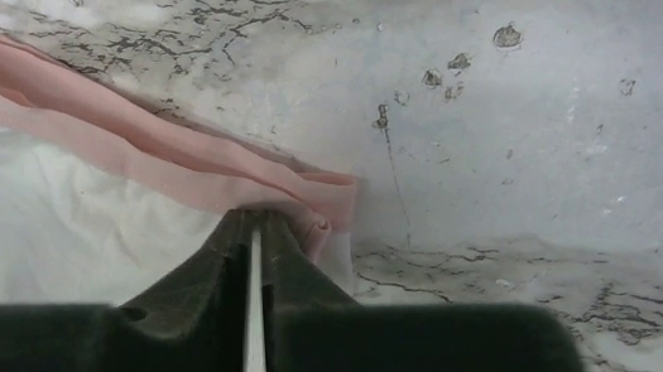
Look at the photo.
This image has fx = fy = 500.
Euclidean distance, fingertips → the cloth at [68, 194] in centimetres? Leave out the unit. 7.3
Please estimate how far the pink edging at [4, 81] lies ahead of the gripper tips along its pointing axis. Answer in centimetres. Leave out the unit. 4.2
do i go right to grab the pink edging at [4, 81]? Write 1 for yes and 0 for no. 0
